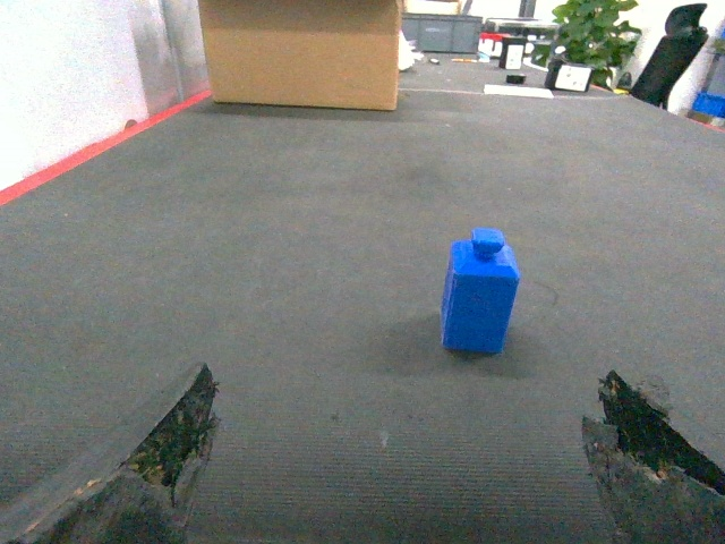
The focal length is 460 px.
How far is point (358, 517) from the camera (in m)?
0.247
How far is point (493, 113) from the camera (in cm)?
115.5
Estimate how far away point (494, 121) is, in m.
1.073
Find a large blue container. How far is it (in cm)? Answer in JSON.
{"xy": [482, 280], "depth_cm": 31.4}
